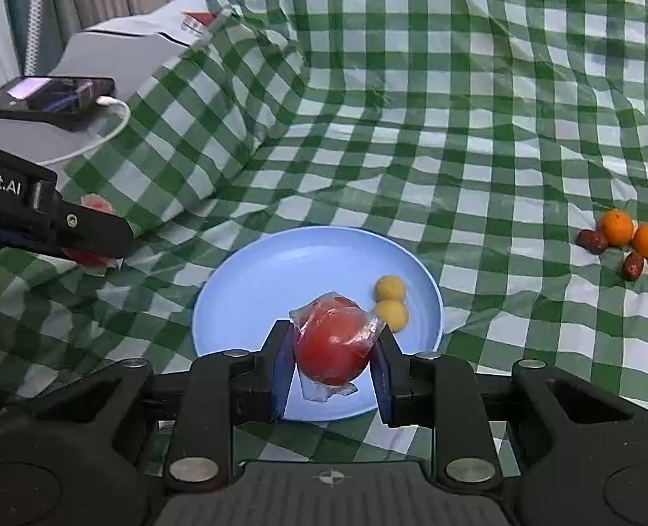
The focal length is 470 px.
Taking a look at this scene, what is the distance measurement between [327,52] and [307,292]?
0.406m

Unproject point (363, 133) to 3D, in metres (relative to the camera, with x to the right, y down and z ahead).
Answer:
(0.052, -0.170, 0.598)

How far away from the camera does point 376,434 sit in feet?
1.031

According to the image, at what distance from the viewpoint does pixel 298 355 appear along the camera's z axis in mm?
130

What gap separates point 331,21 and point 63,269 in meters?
0.507

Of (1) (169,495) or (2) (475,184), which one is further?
(2) (475,184)

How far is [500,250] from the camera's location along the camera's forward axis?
0.430 meters

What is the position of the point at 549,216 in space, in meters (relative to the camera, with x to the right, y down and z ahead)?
(0.237, -0.046, 0.453)

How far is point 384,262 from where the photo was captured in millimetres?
416

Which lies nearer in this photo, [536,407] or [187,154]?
[536,407]

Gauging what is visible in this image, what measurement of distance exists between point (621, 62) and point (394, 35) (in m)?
0.334

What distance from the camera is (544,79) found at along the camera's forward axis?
546mm

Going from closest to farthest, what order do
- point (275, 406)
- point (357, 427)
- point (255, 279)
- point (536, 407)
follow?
point (536, 407)
point (275, 406)
point (357, 427)
point (255, 279)

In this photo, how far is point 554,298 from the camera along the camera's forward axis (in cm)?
37.7

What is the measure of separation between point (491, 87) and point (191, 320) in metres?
0.484

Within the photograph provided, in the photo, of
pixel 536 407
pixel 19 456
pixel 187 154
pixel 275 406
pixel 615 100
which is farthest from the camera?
pixel 615 100

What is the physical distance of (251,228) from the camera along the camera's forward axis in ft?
1.568

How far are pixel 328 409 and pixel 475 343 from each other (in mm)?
128

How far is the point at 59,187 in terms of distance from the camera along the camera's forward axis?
361 mm

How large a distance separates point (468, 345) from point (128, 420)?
0.325 m

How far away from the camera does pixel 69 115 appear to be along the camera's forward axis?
14.55 inches

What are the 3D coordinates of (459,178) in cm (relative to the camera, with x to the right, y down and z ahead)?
(15.3, -9.4, 51.1)

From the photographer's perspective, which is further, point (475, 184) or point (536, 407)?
point (475, 184)
